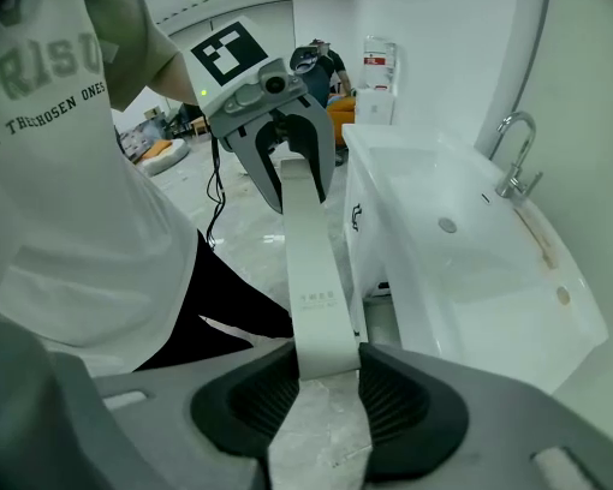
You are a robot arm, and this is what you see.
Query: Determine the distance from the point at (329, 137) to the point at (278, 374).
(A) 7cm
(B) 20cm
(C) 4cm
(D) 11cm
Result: (B)
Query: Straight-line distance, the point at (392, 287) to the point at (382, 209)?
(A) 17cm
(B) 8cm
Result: (A)
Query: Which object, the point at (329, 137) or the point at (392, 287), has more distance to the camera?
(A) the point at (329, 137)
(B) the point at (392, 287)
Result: (B)
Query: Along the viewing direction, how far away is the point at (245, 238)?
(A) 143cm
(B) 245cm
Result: (A)
